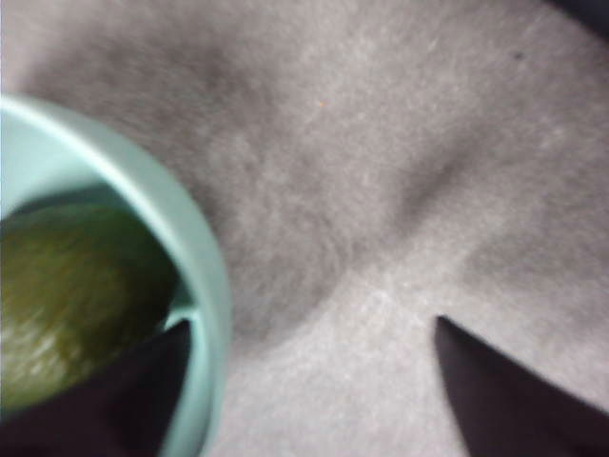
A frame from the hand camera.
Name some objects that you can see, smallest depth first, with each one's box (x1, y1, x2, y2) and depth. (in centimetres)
1. green avocado: [0, 205, 177, 413], 10.4 cm
2. light green bowl: [0, 94, 230, 457], 12.3 cm

